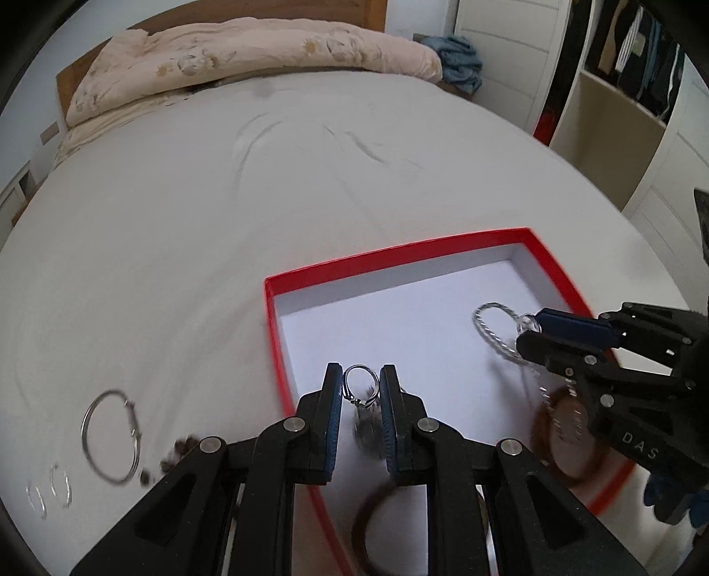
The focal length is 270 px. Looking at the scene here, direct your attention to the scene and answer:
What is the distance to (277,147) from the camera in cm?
31.6

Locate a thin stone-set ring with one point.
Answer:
(361, 384)

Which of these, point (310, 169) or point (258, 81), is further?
point (258, 81)

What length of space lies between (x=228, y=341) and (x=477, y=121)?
657 mm

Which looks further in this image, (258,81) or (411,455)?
(258,81)

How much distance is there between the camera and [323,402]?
0.088m

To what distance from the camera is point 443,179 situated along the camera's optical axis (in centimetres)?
28.9

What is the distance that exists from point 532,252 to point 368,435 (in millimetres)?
180

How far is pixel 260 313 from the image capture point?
172 millimetres

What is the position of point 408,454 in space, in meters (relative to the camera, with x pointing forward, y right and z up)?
(0.069, 0.014, -0.043)

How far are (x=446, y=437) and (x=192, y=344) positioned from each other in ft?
0.526

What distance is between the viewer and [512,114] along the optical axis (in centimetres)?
101.4

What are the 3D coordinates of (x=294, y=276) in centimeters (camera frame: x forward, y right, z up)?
(15.4, -3.9, 1.5)

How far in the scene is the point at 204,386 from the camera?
0.459 ft

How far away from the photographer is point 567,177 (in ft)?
1.276

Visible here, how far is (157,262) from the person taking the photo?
192 millimetres

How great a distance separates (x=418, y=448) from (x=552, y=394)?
5.10 inches
